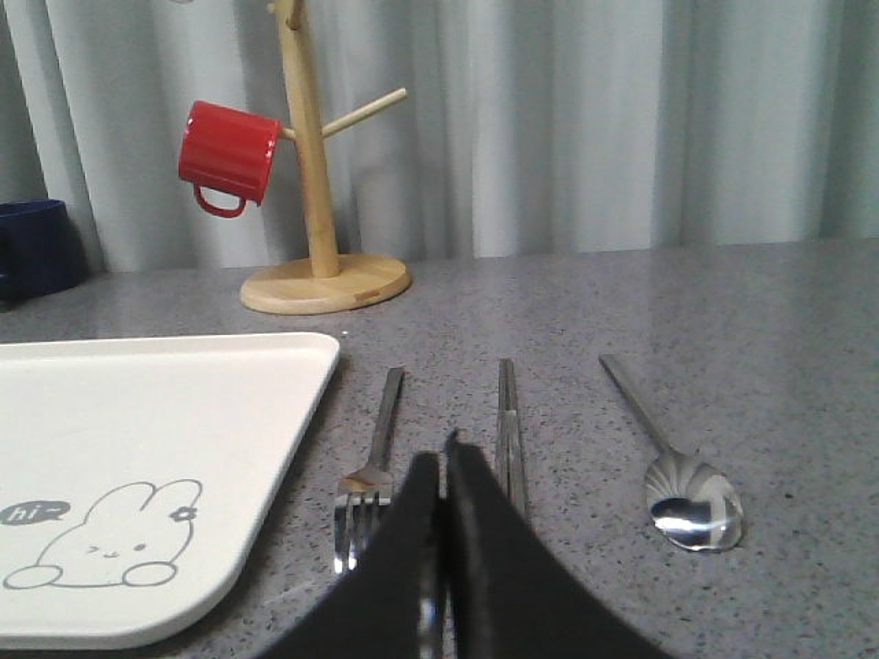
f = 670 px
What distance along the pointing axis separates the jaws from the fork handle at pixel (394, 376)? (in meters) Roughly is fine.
0.28
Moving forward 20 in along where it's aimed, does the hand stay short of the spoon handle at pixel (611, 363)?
No
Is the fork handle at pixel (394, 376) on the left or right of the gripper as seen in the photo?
left
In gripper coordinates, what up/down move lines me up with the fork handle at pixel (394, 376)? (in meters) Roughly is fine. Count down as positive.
0.11
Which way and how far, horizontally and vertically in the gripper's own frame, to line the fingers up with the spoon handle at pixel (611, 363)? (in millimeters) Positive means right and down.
[104, 104]
